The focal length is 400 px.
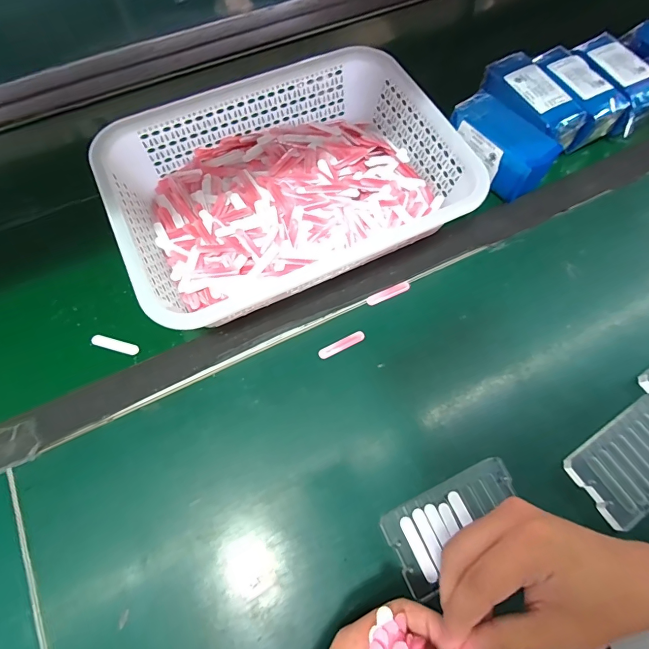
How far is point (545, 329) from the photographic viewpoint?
1.380ft

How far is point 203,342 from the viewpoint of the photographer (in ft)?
1.341

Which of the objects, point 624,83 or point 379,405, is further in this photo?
point 624,83

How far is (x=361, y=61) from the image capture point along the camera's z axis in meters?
0.475

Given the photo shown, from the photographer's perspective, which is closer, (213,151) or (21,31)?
(213,151)

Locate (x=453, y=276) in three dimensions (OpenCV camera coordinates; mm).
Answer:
(140, -52, 430)

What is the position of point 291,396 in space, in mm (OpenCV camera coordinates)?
(-32, 70, 386)

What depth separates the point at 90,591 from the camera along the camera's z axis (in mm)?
325

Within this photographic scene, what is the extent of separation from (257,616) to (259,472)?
0.110m

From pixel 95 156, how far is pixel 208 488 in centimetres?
34.9

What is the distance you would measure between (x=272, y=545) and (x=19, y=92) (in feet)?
2.300

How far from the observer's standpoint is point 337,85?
1.625ft

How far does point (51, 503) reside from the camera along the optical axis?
13.74 inches

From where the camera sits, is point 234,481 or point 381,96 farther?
point 381,96

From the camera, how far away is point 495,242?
457 millimetres

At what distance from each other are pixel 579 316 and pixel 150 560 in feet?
1.584

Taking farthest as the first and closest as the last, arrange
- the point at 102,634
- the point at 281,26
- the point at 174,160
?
1. the point at 281,26
2. the point at 174,160
3. the point at 102,634

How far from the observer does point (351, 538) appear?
0.341 metres

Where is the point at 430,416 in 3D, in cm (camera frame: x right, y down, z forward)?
(10.3, 9.0, 38.6)

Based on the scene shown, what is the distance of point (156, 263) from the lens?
40.0cm

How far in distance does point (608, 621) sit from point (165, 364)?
0.390m

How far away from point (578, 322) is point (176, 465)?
1.435ft

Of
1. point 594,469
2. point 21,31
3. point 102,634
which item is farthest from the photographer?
point 21,31
